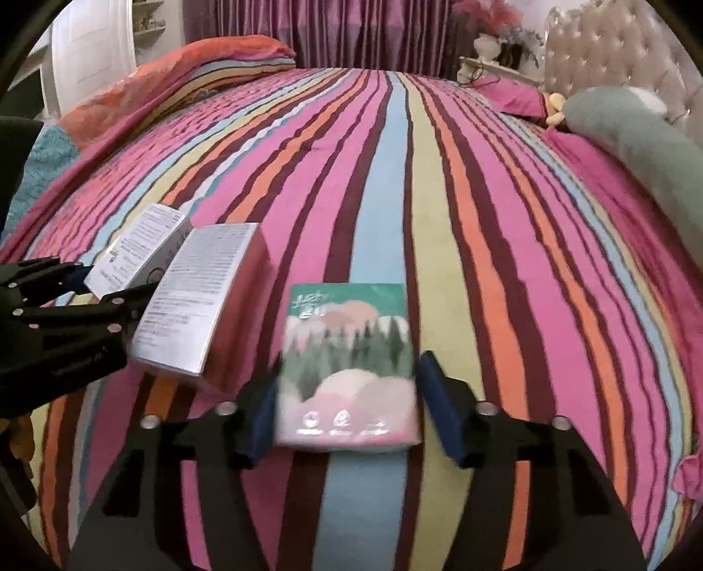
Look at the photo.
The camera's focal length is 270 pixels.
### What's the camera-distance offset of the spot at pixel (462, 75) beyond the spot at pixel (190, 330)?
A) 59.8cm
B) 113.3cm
B) 113.3cm

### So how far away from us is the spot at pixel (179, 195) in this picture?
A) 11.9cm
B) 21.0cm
B) 21.0cm

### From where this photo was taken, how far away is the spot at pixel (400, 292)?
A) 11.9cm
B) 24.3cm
A) 11.9cm

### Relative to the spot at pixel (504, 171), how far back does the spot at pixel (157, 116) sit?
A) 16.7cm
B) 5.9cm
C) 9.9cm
A) 16.7cm

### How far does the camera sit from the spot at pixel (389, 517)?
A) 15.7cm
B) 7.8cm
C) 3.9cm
B) 7.8cm

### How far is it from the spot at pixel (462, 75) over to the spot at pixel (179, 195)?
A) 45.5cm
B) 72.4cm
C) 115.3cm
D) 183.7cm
D) 183.7cm

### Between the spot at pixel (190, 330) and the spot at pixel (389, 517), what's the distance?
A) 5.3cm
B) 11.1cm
B) 11.1cm

